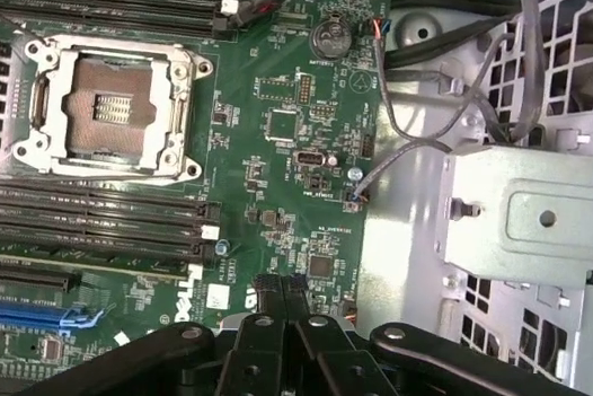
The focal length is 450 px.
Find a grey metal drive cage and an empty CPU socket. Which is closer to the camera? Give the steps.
Grey metal drive cage: at (527, 217), depth ≈ 16.1 cm
Empty CPU socket: at (111, 108), depth ≈ 24.1 cm
Comparison: 16.1 < 24.1
Closer: grey metal drive cage
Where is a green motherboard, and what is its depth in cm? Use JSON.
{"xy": [279, 119], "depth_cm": 24.3}
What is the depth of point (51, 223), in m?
0.24
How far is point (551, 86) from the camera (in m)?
0.20
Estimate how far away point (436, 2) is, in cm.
25.7
